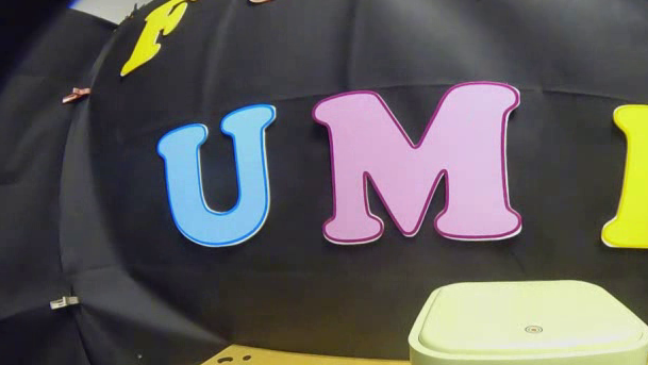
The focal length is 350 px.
Distance of the spot at pixel x=563, y=347 from the lens in centimeters? Leave out the unit.
15.8
How far from the camera would you say the spot at pixel x=620, y=287 is in centimeters? Leave out the unit.
41.9
Which of the spot at pixel x=609, y=310 or the spot at pixel x=600, y=299 is the shorter distance from the camera?
spot at pixel x=609, y=310
Is the spot at pixel x=183, y=333 further away from the camera than the spot at pixel x=640, y=279?
yep
Find out if the spot at pixel x=361, y=28 is farther than 90 centimeters from the camera
nope
Can you measure the spot at pixel x=563, y=347 to the spot at pixel x=640, y=279 in centimeters? Leave out the unit.
47.8
Compute the norm of the vector from the spot at pixel x=620, y=287 to the spot at pixel x=609, y=310. Answer in centimeters. Leave out the unit.
37.1
